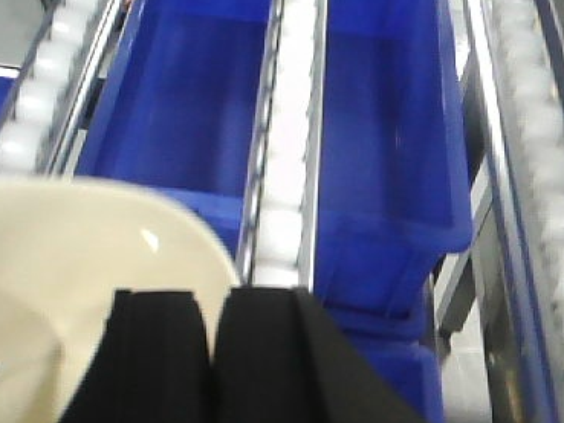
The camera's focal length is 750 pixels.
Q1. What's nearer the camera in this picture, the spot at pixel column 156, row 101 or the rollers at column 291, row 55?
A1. The rollers at column 291, row 55.

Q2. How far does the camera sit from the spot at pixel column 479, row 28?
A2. The camera is 0.531 m from the spot at pixel column 479, row 28.

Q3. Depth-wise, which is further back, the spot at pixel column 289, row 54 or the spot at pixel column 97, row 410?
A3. That's the spot at pixel column 289, row 54.

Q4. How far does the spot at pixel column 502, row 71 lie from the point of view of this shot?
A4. About 0.489 m from the camera.

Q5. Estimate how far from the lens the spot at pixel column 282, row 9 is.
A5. Depth: 0.495 m.

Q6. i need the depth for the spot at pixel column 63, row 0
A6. Roughly 0.476 m from the viewpoint.

